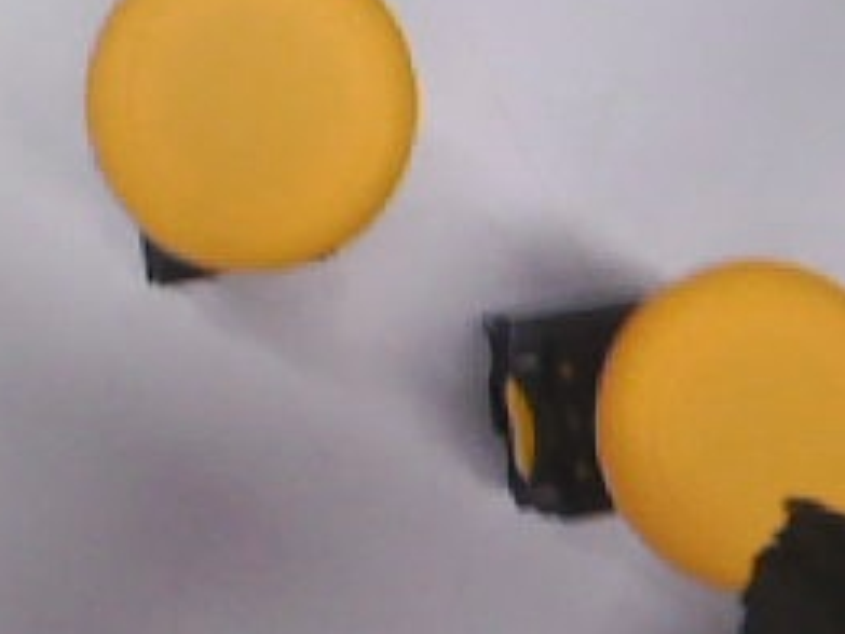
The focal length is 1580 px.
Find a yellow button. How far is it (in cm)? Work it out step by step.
Position in the image: (250, 69)
Opposite edges: (89, 103), (416, 103)
Size in the image = 416 − 89 = 327 px
Physical size ≈ 3.8 cm
Distance from the camera = focal length × physical size / size in the image = 1580 × 3.8 / 327 = 18.4 cm
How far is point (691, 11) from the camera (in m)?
0.269
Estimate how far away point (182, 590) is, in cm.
25.4
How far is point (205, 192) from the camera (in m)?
0.181
